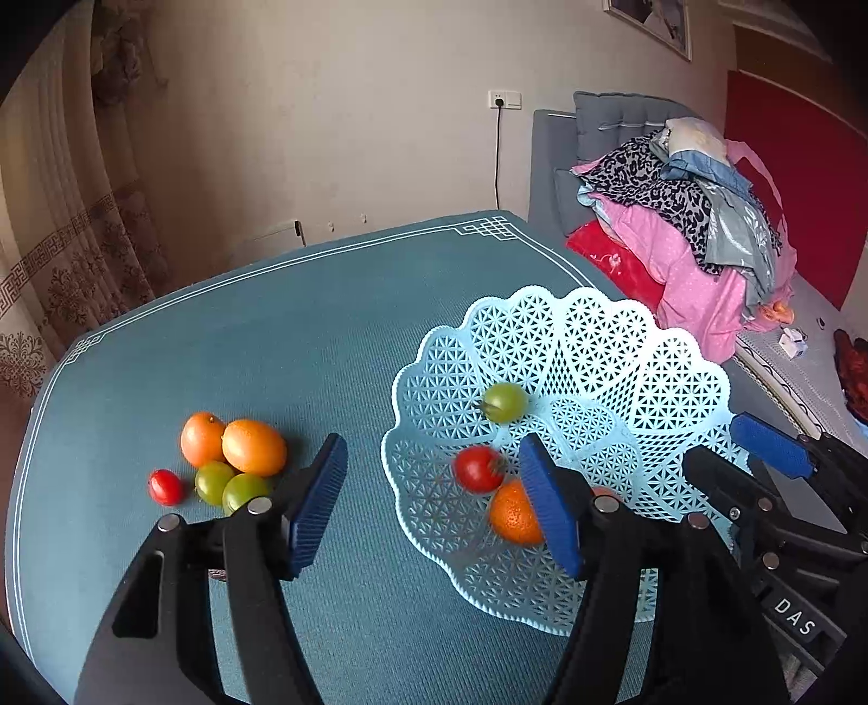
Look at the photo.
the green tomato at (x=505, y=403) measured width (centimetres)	2.9
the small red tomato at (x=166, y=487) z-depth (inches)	6.3
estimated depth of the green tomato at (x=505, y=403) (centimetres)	20.0
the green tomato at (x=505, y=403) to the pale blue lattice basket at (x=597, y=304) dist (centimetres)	10.3
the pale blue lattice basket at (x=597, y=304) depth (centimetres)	22.0
